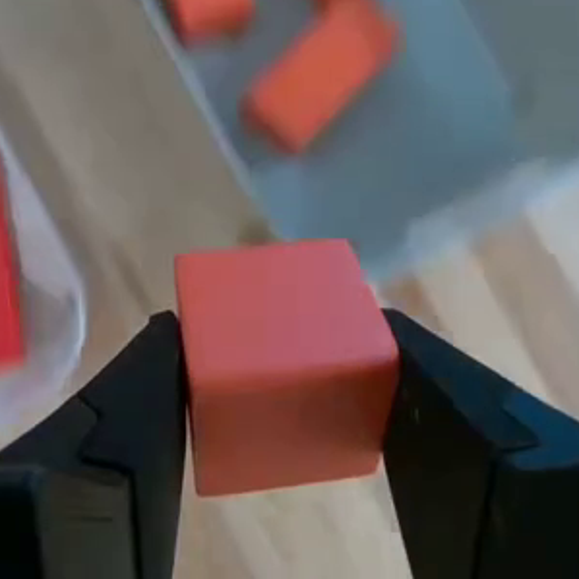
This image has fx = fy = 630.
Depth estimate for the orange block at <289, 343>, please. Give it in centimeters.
Roughly 8.9 cm from the viewpoint.
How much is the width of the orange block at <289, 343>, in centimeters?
The orange block at <289, 343>: about 2.9 cm.
